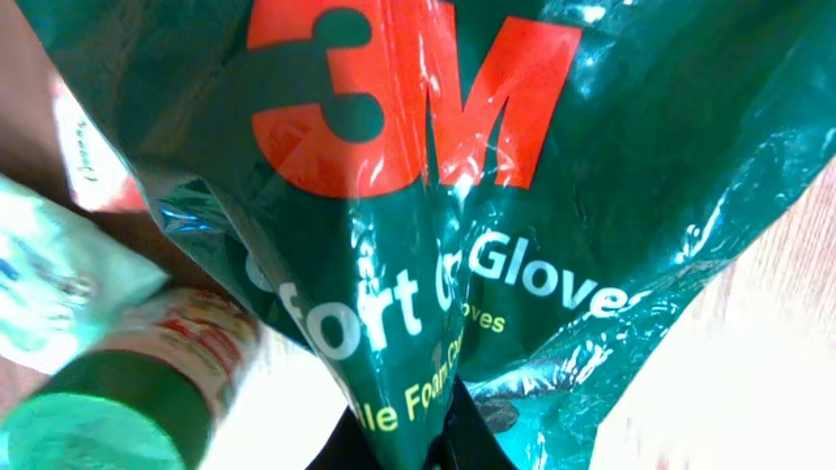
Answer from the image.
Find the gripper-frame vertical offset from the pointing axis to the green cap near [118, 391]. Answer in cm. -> Down by 4.2 cm
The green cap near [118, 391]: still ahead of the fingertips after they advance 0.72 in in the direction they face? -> Yes
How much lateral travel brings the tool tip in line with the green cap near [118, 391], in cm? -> Left by 10.6 cm
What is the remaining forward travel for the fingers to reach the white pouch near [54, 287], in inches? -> About 3.6 in
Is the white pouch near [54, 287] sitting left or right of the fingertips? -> Left
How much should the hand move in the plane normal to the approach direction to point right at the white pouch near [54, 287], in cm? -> Left by 16.5 cm / down by 3.1 cm
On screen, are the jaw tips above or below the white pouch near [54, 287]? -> Below
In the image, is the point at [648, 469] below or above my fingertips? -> Below
